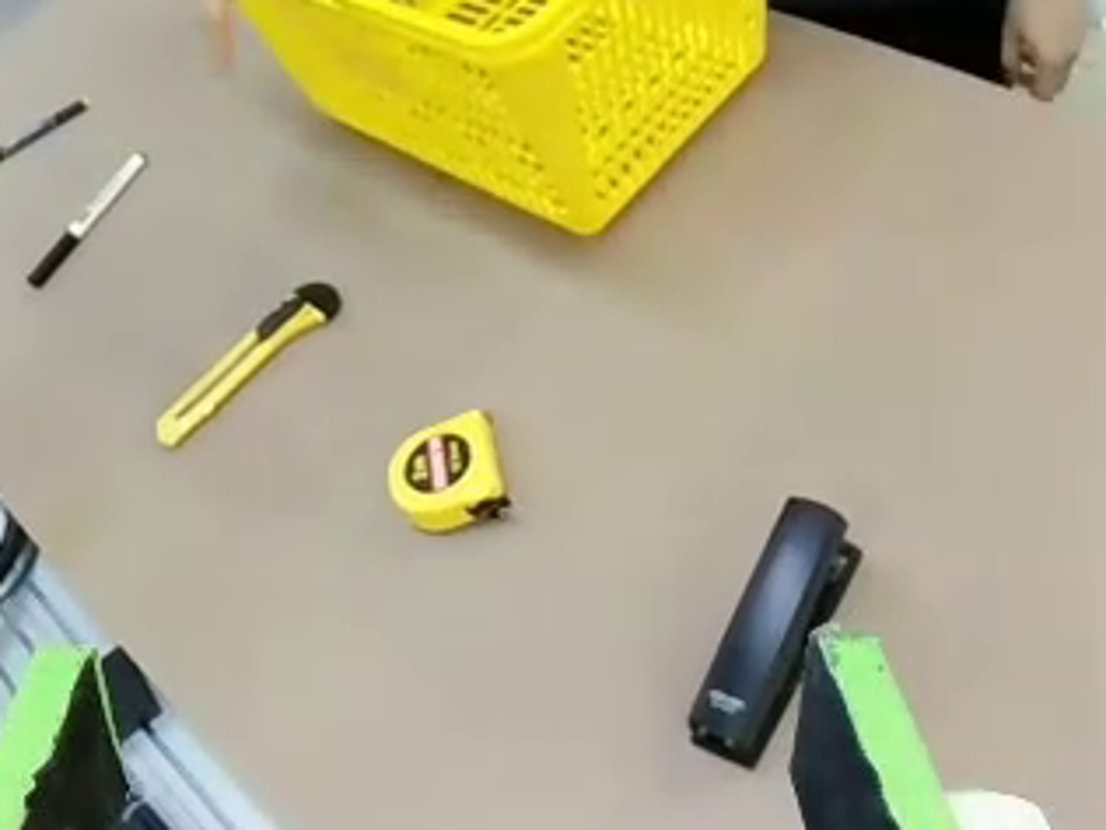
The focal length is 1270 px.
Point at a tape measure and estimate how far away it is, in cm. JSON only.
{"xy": [449, 485], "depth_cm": 65.9}
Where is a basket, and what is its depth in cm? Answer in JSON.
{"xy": [565, 64], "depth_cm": 64.1}
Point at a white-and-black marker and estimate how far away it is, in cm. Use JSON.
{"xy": [124, 180], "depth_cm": 97.3}
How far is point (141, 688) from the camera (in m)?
0.816
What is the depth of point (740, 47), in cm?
76.4
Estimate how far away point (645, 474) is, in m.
0.646
